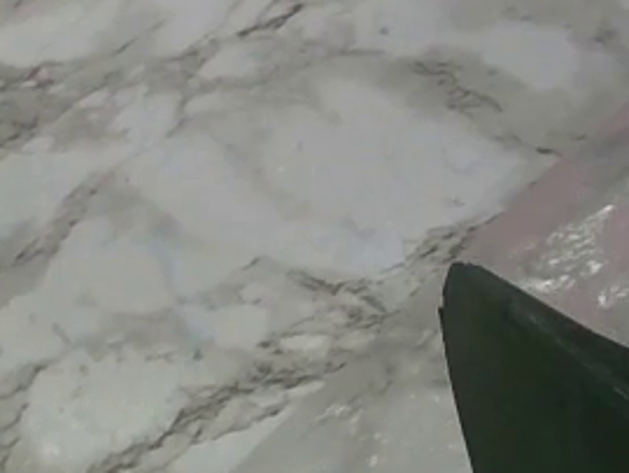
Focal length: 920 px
What distance is the surface at x=411, y=467 from the camera at? [cm] Answer in a sentence.
Its depth is about 36.0 centimeters.
What's the depth of the surface at x=543, y=101 in this frame? [cm] Answer in a sentence.
It's about 38.9 centimeters away.
how far apart the surface at x=448, y=78 and the surface at x=327, y=264
[cm] Tell me briefly.
Approximately 9.5 centimeters.
I want to know how far the surface at x=308, y=408 is from the camera. [cm] Tell me briefly.
36.3 centimeters, roughly.
What's the camera depth reading for the surface at x=557, y=140? [cm] Tell me briefly.
Estimated at 38.6 centimeters.
